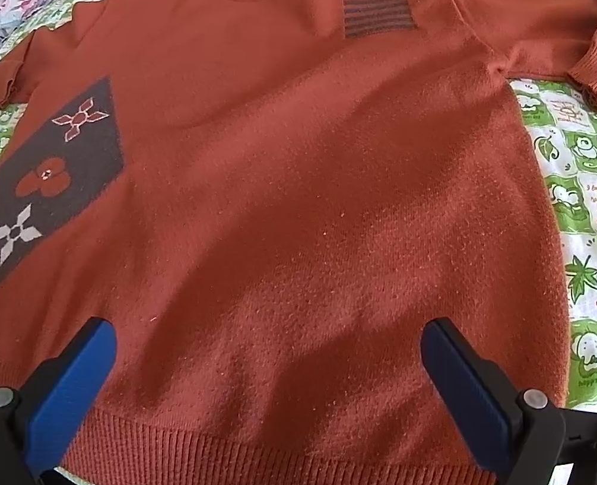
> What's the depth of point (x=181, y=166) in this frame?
Close to 10 in.
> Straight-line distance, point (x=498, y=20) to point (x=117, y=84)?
About 15 in.
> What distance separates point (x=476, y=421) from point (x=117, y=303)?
roughly 7 in
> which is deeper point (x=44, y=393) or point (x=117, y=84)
point (x=117, y=84)
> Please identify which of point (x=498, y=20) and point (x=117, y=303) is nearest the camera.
Point (x=117, y=303), by the look of it.
